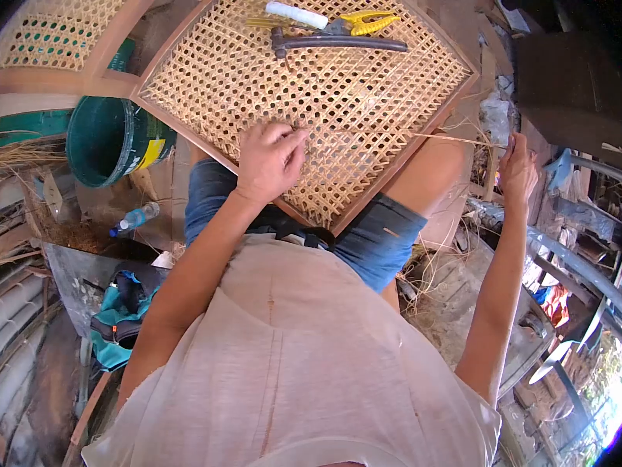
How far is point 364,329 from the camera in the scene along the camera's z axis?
0.907ft

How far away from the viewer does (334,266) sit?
1.103 ft

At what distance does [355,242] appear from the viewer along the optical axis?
1.424 ft

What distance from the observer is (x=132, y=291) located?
0.608 meters

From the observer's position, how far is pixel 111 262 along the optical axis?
72.4 cm

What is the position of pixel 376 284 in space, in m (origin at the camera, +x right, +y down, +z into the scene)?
(0.132, 0.100, 0.455)

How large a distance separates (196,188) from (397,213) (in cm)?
43.0

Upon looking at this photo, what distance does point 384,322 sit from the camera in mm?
291

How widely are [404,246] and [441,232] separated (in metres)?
0.628

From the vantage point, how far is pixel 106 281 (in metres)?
0.733

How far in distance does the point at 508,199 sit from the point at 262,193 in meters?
0.423

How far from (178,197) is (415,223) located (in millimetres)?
818

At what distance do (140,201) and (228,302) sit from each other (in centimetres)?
85.3

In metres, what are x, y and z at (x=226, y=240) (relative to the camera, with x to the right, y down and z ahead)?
(-0.114, 0.008, 0.312)

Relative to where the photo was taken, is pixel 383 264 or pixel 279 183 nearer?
pixel 279 183

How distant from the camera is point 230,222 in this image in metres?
0.314

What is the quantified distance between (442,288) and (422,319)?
19.3 centimetres

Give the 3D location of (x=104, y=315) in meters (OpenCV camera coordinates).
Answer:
(-0.680, 0.259, 0.534)

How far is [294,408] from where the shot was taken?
16.1cm
